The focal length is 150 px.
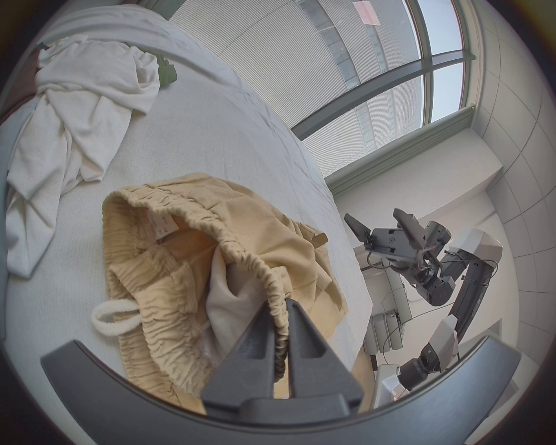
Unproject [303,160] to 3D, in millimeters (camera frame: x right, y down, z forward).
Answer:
(148, -364, 835)

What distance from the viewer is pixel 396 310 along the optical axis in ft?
5.29

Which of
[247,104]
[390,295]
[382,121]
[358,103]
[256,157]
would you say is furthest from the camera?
[390,295]

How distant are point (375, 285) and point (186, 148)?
8.917ft

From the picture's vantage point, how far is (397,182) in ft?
5.28

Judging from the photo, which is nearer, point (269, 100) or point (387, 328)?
point (269, 100)

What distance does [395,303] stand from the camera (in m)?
1.71

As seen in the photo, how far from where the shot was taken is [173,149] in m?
0.15

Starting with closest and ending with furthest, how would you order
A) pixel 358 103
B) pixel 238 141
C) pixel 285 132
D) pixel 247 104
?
1. pixel 238 141
2. pixel 247 104
3. pixel 285 132
4. pixel 358 103

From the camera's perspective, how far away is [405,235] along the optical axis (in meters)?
0.20

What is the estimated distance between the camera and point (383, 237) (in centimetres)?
23.9

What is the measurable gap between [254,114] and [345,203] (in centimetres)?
182.5

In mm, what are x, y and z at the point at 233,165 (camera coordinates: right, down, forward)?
(-78, -102, 250)

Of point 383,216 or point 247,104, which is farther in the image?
point 383,216

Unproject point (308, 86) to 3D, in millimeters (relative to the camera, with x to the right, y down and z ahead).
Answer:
(252, -1126, 959)

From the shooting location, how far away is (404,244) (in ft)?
0.66

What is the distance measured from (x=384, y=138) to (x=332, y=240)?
1.69 metres

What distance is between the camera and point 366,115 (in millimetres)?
1140

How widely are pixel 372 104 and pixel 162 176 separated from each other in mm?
1726

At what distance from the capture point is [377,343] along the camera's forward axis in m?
1.48

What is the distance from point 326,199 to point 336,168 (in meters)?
1.04

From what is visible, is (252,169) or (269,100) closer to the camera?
(252,169)

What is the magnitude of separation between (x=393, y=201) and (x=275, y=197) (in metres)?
1.98
